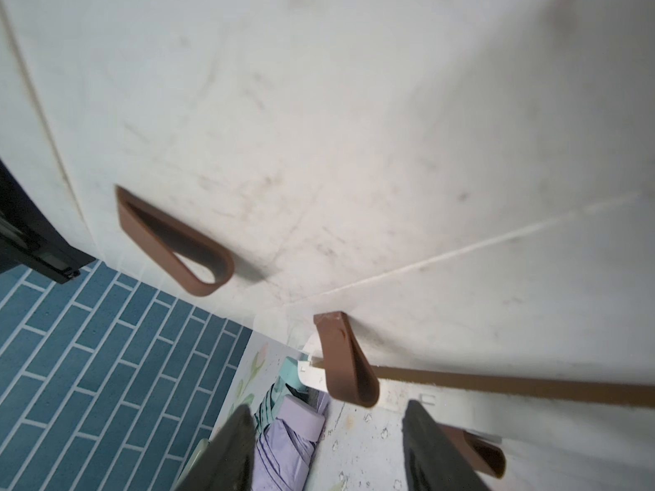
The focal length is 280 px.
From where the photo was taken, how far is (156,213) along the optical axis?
74mm

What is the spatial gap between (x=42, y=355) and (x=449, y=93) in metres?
0.729

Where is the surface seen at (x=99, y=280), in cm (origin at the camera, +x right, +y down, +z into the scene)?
(-47.0, 6.7, 56.1)

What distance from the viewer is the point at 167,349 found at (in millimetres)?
602

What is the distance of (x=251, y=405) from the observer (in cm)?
45.2

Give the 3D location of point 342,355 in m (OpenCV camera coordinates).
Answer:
(0.006, 0.039, 0.105)

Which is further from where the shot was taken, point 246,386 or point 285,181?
point 246,386

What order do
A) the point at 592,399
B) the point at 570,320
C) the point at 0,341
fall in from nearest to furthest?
the point at 570,320 → the point at 592,399 → the point at 0,341

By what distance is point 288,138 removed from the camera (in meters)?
0.045

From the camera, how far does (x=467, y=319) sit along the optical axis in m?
0.076

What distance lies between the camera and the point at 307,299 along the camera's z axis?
0.106 meters

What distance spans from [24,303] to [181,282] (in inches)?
26.08

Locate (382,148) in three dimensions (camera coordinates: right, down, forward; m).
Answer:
(0.008, -0.014, 0.043)

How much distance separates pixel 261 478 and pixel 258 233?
0.957ft

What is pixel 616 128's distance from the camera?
0.116ft

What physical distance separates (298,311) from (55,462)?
664 millimetres

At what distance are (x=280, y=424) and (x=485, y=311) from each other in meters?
0.283

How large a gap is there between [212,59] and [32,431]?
2.380 feet

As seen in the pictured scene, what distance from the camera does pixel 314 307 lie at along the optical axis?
11.0cm

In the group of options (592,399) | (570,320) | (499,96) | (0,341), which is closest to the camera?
(499,96)

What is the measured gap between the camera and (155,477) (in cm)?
53.8

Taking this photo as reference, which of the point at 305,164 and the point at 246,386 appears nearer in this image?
the point at 305,164

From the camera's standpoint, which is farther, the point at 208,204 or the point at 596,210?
the point at 208,204
